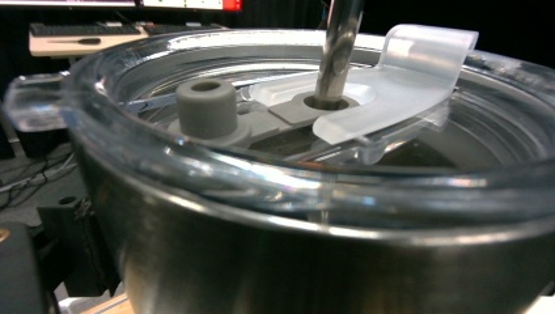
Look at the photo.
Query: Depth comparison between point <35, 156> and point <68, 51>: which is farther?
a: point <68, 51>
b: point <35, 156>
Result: b
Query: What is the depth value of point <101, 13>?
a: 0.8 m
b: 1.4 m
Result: b
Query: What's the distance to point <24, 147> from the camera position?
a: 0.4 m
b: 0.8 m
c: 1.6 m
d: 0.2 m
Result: c
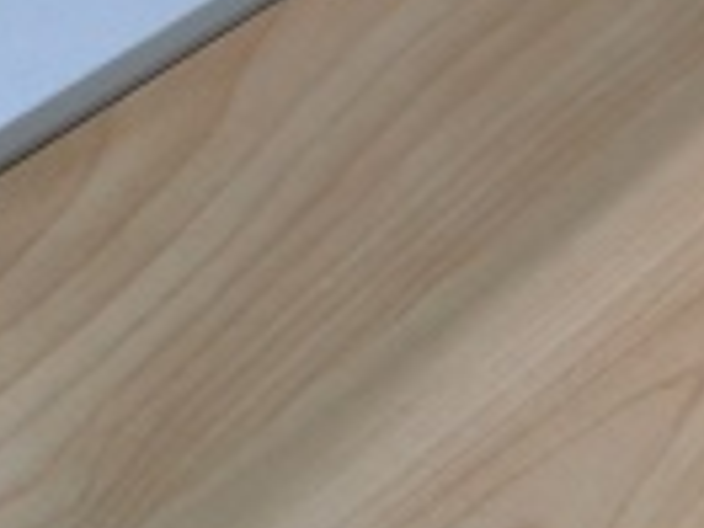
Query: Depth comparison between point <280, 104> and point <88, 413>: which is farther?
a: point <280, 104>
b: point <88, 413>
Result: a
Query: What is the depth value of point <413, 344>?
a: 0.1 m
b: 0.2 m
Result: b
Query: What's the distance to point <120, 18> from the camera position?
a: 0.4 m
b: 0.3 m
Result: b
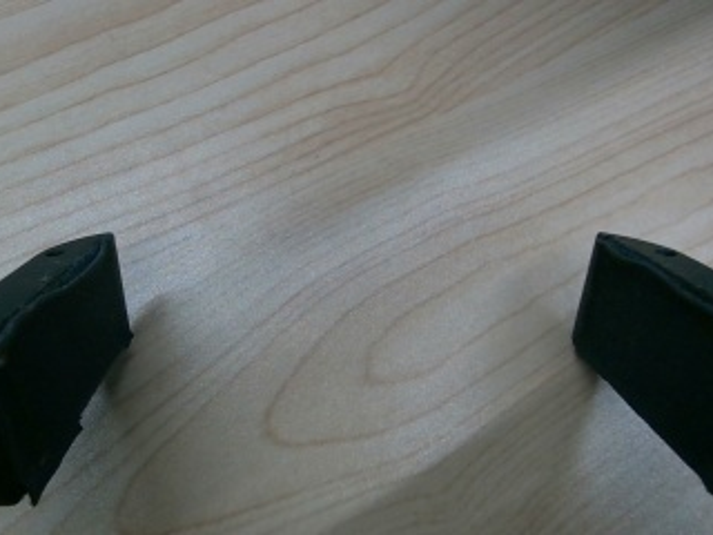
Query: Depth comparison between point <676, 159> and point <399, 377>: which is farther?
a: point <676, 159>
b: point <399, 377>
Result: a
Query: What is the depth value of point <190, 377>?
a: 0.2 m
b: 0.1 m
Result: b
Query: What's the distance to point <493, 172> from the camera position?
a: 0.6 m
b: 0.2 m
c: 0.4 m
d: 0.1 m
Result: d
